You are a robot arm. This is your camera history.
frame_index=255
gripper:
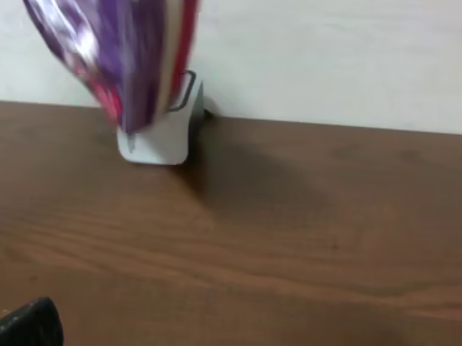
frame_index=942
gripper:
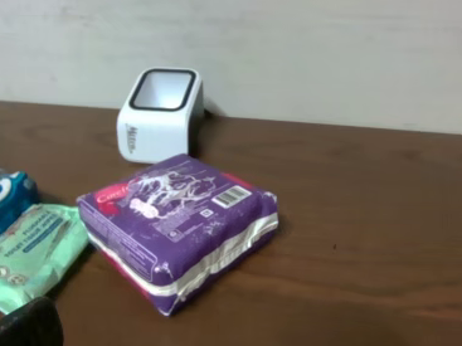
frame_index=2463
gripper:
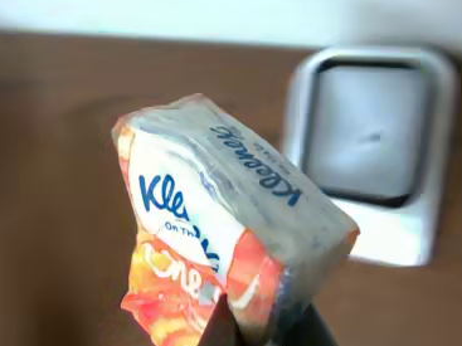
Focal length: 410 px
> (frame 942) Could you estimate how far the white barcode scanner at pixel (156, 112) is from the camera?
around 481 mm
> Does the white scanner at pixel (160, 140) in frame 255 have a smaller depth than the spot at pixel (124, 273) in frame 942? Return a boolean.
false
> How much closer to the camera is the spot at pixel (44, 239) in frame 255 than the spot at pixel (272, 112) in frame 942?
221 mm
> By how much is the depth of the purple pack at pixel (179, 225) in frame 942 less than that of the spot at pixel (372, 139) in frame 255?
244 mm
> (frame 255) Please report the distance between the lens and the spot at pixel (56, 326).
around 97 mm
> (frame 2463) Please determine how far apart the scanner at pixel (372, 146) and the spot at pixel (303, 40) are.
around 146 mm
